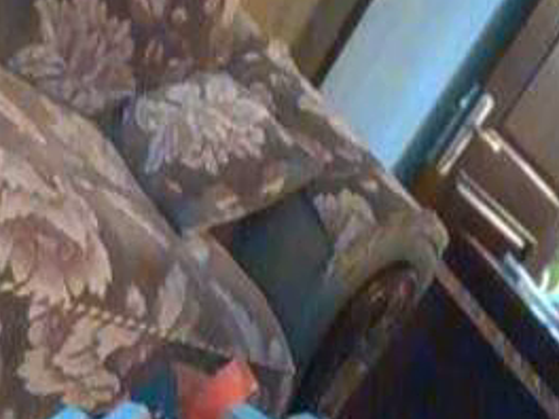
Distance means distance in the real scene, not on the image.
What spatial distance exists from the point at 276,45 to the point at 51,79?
685 millimetres

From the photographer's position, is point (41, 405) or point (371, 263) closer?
point (41, 405)

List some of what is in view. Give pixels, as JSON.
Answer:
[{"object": "bag", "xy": [200, 401]}]

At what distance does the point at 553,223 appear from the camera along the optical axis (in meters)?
2.880

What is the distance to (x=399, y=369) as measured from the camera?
0.788m

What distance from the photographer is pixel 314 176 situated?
4.891 feet

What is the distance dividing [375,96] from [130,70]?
1493 millimetres

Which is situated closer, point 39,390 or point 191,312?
point 39,390

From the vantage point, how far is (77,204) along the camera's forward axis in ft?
3.342

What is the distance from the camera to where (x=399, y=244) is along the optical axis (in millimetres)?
1480

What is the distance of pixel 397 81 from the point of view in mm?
2787

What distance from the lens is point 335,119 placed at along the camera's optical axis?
5.552 feet

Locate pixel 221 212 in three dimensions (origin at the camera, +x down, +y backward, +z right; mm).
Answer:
(4, -1376, -120)

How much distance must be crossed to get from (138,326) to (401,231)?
656 millimetres

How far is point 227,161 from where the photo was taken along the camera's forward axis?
1410mm

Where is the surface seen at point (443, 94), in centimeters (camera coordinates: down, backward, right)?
(-31.3, -260.2, 56.3)

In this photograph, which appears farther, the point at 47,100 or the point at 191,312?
the point at 47,100

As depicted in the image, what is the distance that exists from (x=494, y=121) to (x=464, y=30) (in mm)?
276
